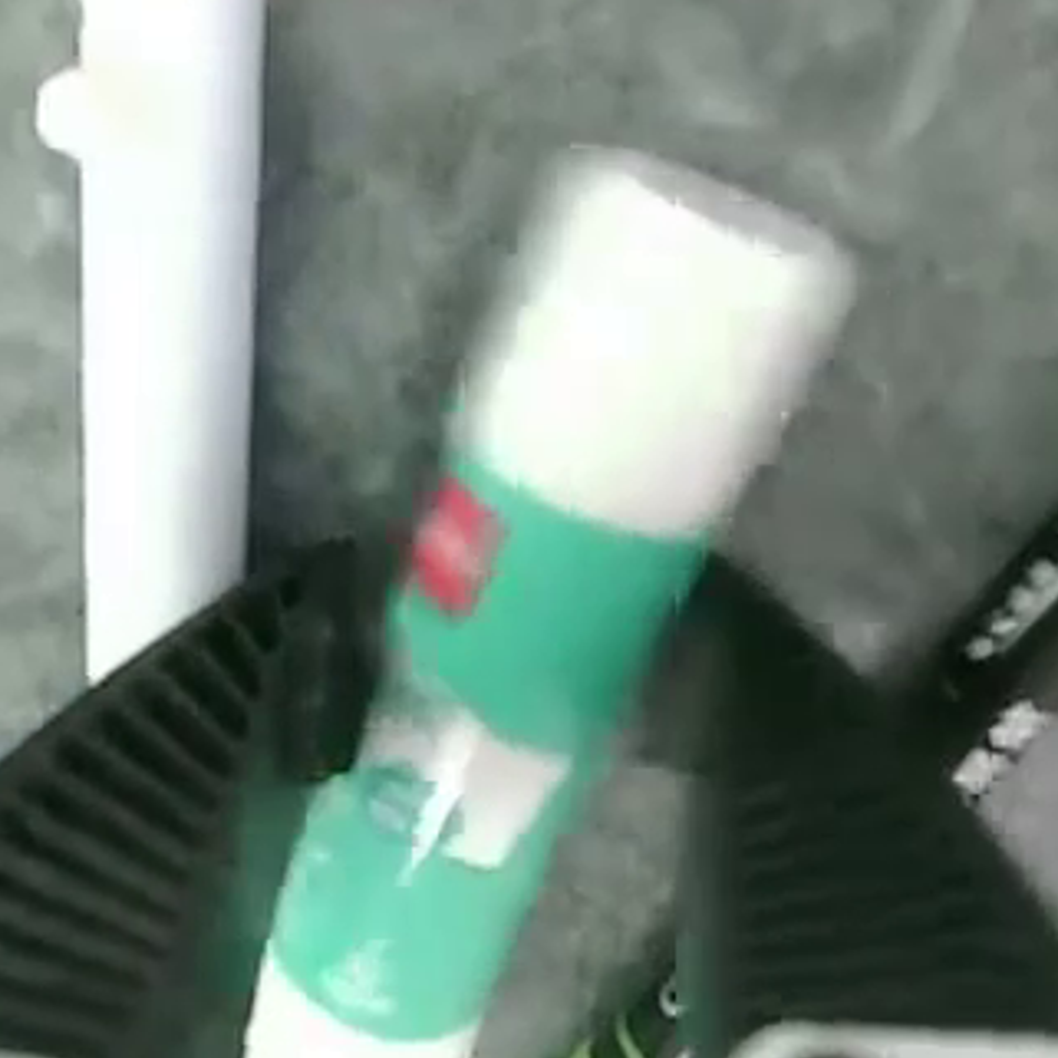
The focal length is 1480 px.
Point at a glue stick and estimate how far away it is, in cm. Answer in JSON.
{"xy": [667, 318], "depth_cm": 10.5}
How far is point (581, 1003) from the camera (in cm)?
13.8
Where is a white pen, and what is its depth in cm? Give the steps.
Position in the image: (153, 110)
Edges: (40, 118), (257, 126)
Apparent size = √((257 − 40)² + (126 − 118)²) = 217 px
Real size ≈ 1.6 cm
Depth = focal length × real size / apparent size = 1480 × 1.6 / 217 = 10.9 cm
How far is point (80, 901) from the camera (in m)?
0.09
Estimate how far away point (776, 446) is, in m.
0.12
